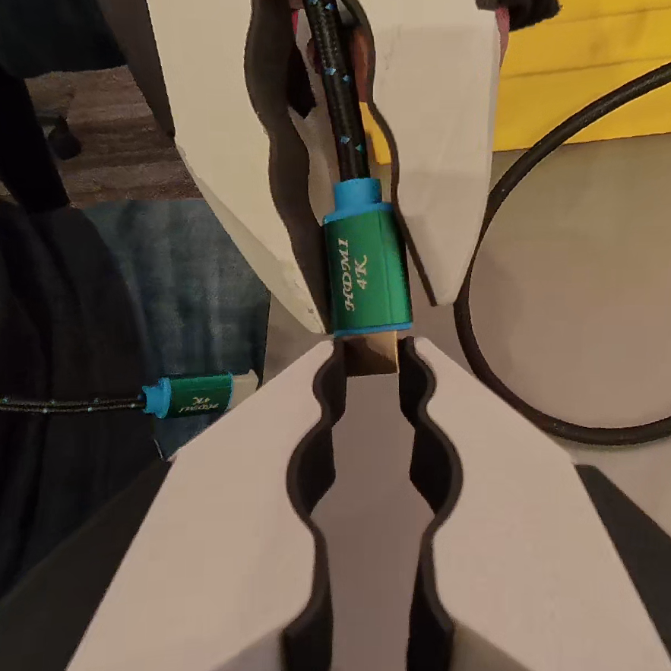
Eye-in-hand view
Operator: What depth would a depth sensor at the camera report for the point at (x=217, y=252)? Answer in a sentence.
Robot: The point at (x=217, y=252) sits about 38.3 centimetres away.
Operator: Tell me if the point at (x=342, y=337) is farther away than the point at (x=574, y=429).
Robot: No.
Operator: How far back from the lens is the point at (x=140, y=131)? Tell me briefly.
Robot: Estimated at 163.8 centimetres.
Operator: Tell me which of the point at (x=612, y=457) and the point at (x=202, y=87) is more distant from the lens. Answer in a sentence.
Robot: The point at (x=612, y=457) is the farther one.
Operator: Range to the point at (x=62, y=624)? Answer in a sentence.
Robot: That's 6.8 centimetres.
